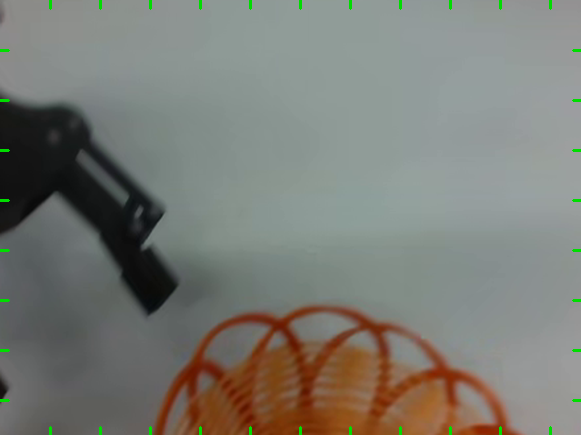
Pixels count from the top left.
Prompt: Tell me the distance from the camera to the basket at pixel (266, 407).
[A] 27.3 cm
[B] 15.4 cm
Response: [A] 27.3 cm

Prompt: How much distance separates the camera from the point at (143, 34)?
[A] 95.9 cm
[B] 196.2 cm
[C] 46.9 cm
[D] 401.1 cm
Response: [C] 46.9 cm

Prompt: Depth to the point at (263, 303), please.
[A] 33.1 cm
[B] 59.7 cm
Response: [A] 33.1 cm

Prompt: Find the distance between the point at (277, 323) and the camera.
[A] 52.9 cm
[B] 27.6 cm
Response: [B] 27.6 cm

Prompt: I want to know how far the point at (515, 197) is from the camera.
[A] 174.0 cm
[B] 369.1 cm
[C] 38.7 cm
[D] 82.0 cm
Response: [C] 38.7 cm

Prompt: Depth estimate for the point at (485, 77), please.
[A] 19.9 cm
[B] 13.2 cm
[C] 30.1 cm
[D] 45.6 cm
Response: [D] 45.6 cm

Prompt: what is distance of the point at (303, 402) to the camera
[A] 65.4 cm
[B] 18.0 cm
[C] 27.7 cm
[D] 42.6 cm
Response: [C] 27.7 cm

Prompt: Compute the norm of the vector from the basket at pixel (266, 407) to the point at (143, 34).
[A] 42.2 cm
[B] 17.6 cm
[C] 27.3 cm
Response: [C] 27.3 cm

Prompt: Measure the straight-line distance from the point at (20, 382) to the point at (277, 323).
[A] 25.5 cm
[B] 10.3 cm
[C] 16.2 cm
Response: [B] 10.3 cm

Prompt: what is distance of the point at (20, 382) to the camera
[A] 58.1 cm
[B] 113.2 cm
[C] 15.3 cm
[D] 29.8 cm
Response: [D] 29.8 cm

